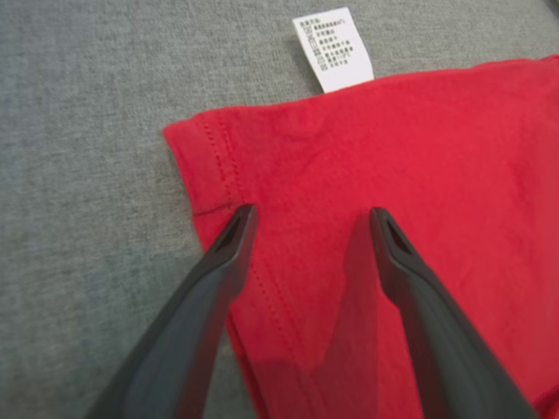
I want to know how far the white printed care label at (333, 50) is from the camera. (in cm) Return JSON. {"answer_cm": 11}
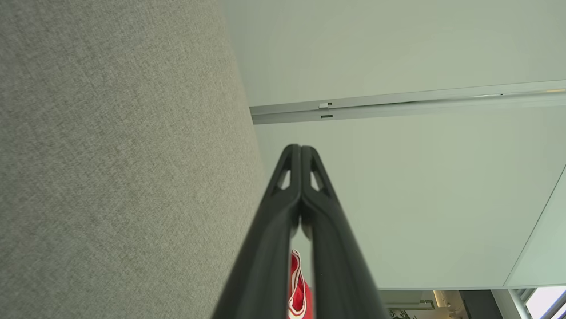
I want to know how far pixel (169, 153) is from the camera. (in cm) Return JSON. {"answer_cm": 22}
